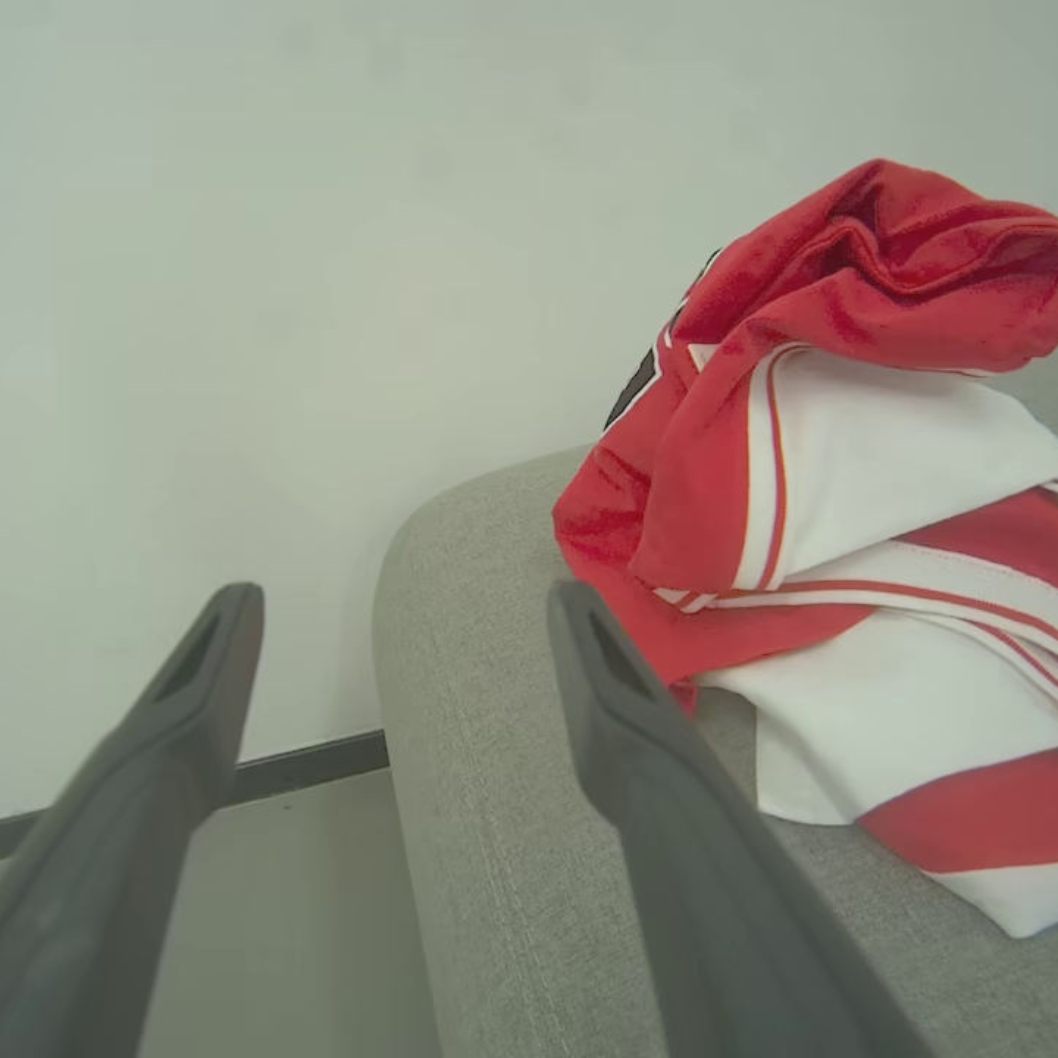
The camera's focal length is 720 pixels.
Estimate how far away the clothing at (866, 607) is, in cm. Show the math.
True size ≈ 21.6 cm
Opposite edges: (795, 206), (912, 862)
Size in pixels = √((912 − 795)² + (862 − 206)²) = 666 px
Depth = focal length × true size / size in pixels = 720 × 21.6 / 666 = 23.4 cm
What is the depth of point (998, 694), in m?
0.21
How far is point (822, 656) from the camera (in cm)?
24.1
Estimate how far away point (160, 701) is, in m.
0.09
